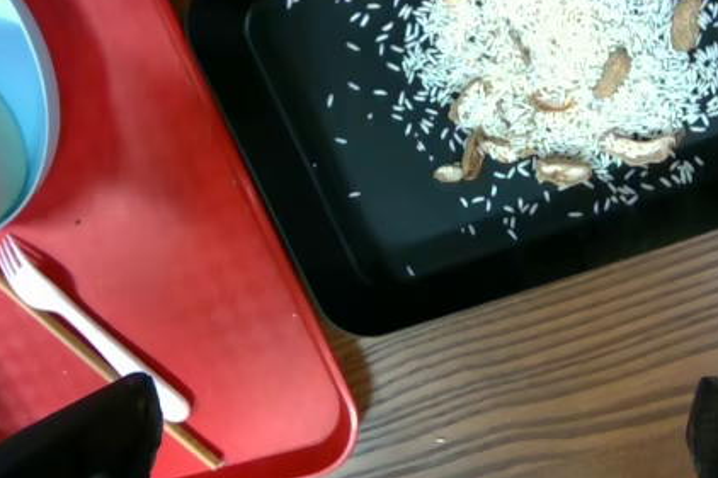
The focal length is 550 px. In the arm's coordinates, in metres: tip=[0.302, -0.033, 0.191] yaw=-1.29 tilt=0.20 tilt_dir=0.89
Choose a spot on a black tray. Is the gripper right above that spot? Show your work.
Black tray: at (397, 269)
Going straight down, the gripper lands at: (468, 168)
Error right in the image ≈ -0.038 m
Error up in the image ≈ -0.060 m
Image right, in the arm's axes = (cos(yaw), sin(yaw)) = (cos(-1.29), sin(-1.29)) = (0.277, -0.961)
Image up, in the arm's axes = (-sin(yaw), cos(yaw)) = (0.961, 0.277)
Move = error right × image right + error up × image up = -0.038 × (0.277, -0.961) + (-0.060) × (0.961, 0.277) = (-0.068, 0.020) m
New position = tip + move = (0.302, -0.033) + (-0.068, 0.020) = (0.234, -0.013) m
Distance to move = √((-0.068)² + 0.020²) = 0.071 m
Lined up (within 0.02 m)? 0.071 ≥ 0.02, so no
